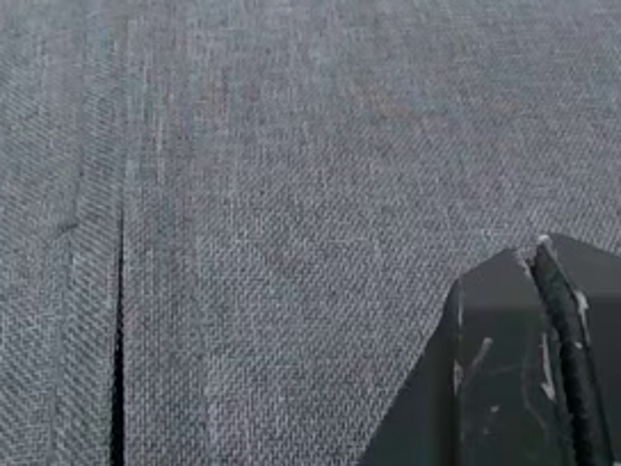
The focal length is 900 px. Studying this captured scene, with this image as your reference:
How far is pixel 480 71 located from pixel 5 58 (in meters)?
0.071

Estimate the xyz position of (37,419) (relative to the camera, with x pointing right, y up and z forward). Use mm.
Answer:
(-27, -18, 95)

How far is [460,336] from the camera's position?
2.75 inches

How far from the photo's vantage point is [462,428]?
63 mm

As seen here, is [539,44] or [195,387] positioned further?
[539,44]

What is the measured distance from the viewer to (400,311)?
10.3 centimetres

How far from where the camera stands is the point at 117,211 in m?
0.116

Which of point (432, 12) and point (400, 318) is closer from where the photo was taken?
point (400, 318)

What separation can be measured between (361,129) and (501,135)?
0.019 meters

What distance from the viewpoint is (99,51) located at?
13.9 cm

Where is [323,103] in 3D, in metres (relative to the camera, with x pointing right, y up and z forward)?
(0.002, 0.018, 0.128)

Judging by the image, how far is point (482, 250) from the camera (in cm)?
10.8

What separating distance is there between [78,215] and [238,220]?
0.77 inches

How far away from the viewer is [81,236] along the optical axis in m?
0.113

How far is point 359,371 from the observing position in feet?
0.322

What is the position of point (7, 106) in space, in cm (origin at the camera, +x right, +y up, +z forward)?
(-4.2, 1.8, 13.3)

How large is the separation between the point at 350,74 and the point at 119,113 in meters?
0.033

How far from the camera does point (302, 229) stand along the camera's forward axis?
0.369 ft

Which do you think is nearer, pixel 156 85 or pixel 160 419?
pixel 160 419

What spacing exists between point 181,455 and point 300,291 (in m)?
0.024
